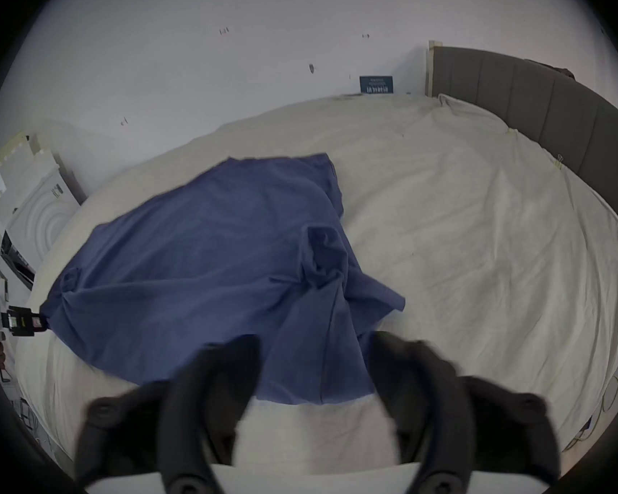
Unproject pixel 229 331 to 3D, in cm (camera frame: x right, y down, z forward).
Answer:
(-8.2, 8.7, 19.1)

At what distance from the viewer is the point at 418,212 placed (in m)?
0.23

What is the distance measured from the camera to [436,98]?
0.63m

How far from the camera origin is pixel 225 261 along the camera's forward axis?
24.1 centimetres

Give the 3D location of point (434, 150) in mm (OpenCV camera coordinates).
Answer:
(244, -190, 325)

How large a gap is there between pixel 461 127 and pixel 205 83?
1006mm

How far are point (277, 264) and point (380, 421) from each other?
180 mm

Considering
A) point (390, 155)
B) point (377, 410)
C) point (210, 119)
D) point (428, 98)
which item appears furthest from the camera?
point (210, 119)

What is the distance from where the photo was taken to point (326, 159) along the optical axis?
0.31 m

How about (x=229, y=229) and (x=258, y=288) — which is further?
(x=229, y=229)

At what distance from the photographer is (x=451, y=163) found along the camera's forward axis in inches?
11.48

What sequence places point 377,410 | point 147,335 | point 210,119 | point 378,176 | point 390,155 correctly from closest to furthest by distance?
point 377,410 < point 147,335 < point 378,176 < point 390,155 < point 210,119

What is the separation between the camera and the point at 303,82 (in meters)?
0.73

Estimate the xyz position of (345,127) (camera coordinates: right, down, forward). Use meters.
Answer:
(0.088, -0.294, 0.443)

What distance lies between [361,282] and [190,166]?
0.53m

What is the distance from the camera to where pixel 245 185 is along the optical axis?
0.30m

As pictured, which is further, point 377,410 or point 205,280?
point 205,280

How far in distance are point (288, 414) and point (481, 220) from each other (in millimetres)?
309

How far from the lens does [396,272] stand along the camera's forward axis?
190mm

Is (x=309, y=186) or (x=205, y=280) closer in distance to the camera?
(x=205, y=280)

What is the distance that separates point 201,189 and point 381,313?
0.33 meters

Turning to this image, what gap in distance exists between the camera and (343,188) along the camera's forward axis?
0.925 feet

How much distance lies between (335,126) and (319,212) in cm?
35.3
